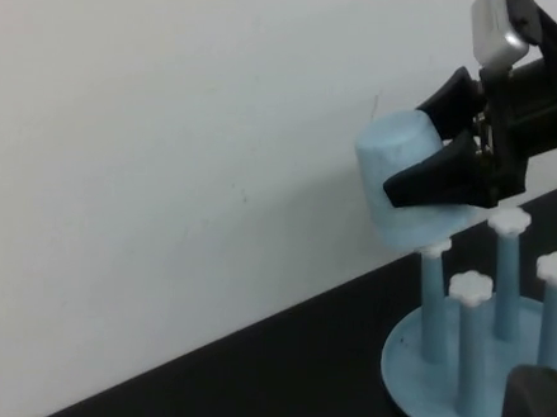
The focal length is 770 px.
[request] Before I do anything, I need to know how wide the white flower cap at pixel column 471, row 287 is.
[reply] Close to 0.031 m.
